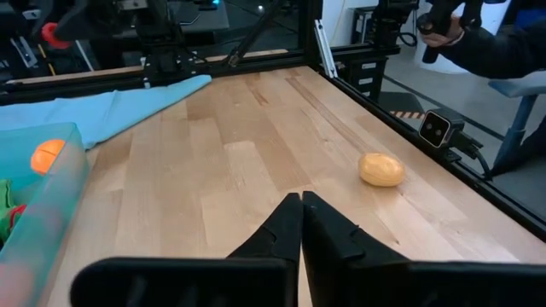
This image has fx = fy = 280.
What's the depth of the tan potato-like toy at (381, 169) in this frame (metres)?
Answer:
It's 0.34 metres away.
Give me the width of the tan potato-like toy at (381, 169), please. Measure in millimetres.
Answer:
Approximately 53 millimetres.
